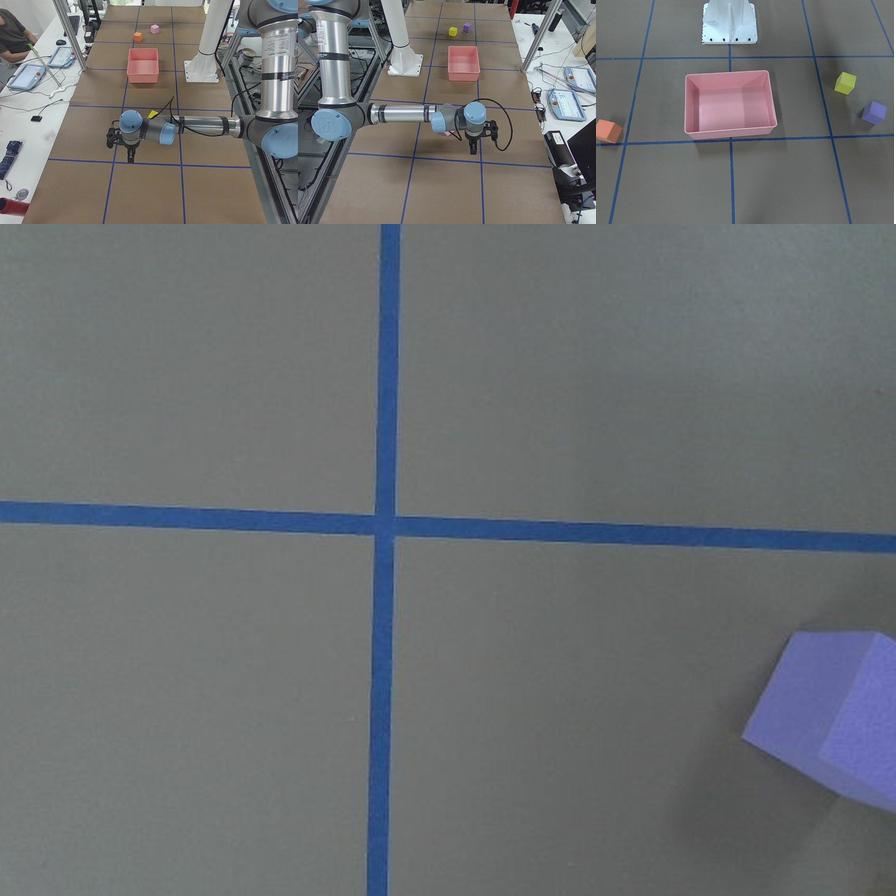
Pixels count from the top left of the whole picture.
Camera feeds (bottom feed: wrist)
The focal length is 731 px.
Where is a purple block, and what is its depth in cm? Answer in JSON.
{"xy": [835, 718], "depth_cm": 30.5}
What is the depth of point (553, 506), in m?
0.364
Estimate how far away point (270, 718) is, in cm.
34.9
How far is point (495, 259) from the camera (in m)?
0.368
